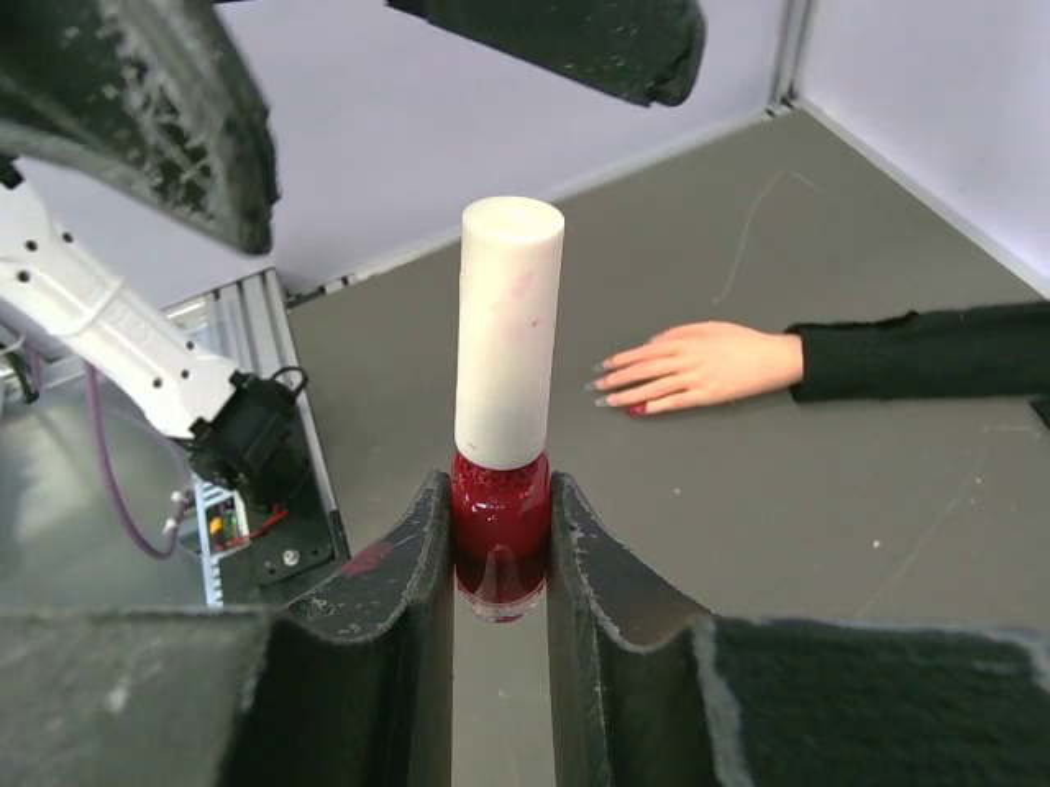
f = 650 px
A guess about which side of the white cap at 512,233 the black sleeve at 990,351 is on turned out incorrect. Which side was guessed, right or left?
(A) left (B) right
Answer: (A) left
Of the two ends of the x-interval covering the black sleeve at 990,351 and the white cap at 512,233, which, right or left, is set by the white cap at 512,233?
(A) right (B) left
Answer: (B) left
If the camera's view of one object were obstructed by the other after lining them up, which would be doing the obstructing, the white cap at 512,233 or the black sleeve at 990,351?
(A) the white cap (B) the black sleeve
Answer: (A) the white cap
